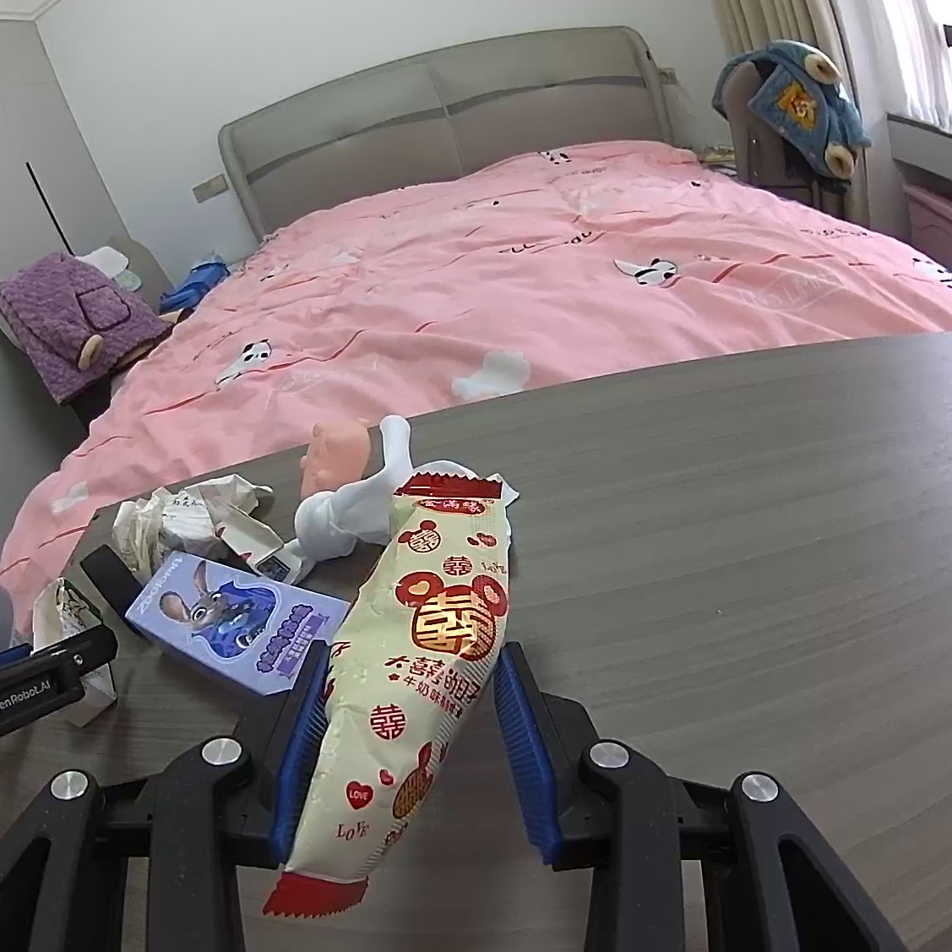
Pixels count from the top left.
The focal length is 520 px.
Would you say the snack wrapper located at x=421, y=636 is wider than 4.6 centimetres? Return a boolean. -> false
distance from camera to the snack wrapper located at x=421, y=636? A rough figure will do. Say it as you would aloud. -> eleven centimetres
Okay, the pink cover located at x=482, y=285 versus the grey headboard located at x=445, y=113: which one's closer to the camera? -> the pink cover
